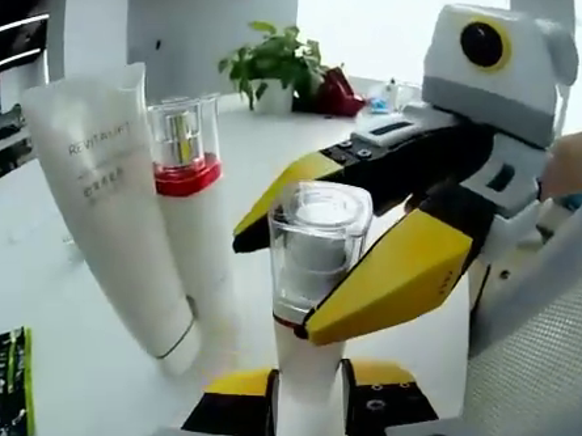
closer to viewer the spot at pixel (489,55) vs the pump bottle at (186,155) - The spot at pixel (489,55)
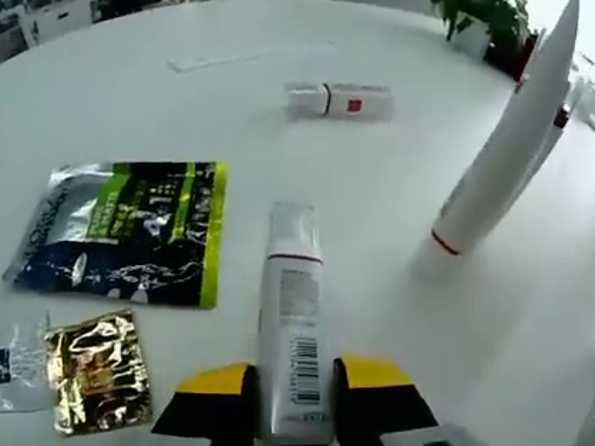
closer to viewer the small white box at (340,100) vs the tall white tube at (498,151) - The tall white tube
